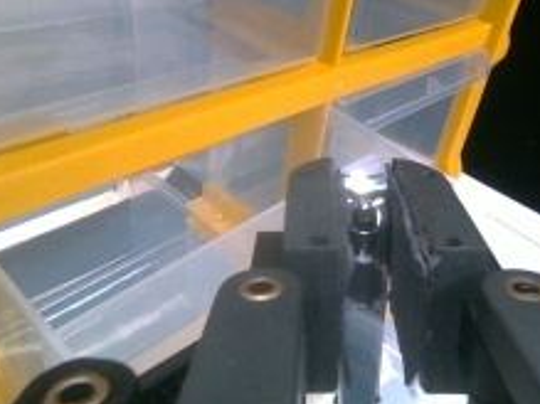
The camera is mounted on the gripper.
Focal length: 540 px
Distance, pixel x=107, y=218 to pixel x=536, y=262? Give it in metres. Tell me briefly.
From pixel x=107, y=218 to pixel x=536, y=262 it is 0.351 meters.
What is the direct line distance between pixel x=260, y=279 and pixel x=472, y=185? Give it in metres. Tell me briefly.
From pixel x=260, y=279 to pixel x=472, y=185 it is 0.501 meters.
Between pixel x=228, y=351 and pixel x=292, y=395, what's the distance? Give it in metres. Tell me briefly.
Measured point to point, pixel x=228, y=351 and pixel x=292, y=395 are 0.010 meters apart.
